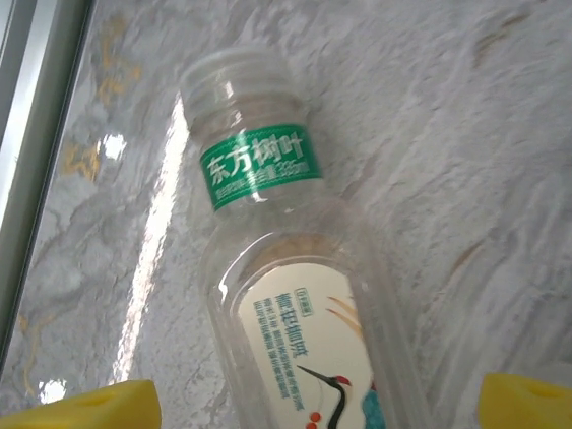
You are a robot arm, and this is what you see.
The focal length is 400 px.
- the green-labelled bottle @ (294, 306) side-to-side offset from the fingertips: Left: 0.007 m.
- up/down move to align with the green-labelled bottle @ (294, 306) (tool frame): Up: 0.009 m.
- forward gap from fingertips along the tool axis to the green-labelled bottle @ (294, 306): 0.023 m.
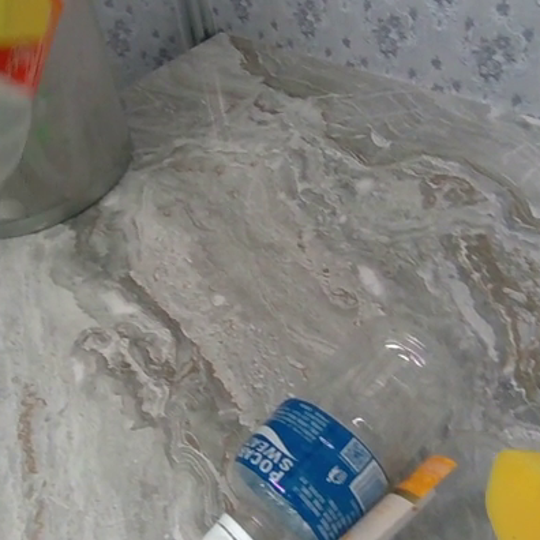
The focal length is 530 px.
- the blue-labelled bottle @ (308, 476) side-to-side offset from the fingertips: Right: 0.040 m.
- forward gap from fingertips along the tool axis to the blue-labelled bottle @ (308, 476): 0.114 m.
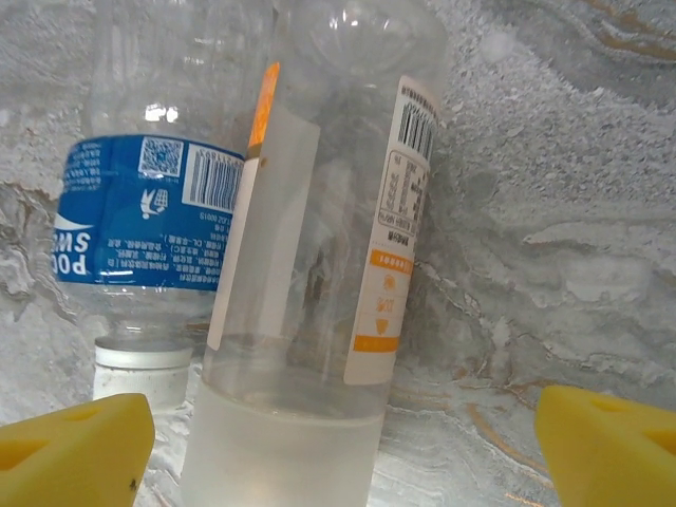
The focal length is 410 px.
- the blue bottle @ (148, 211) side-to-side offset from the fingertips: Left: 0.057 m.
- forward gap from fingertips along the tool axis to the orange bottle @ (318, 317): 0.021 m.
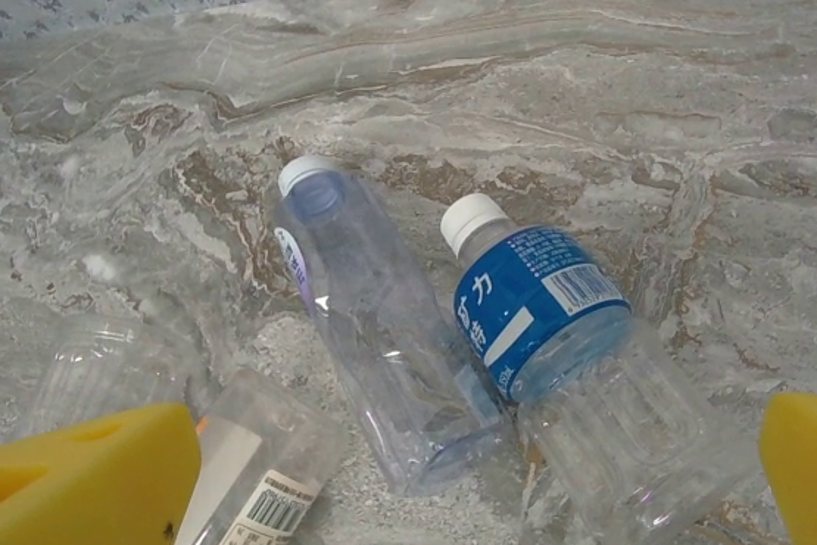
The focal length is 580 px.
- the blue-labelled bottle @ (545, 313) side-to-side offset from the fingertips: Right: 0.026 m.
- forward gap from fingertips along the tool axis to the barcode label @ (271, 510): 0.078 m.
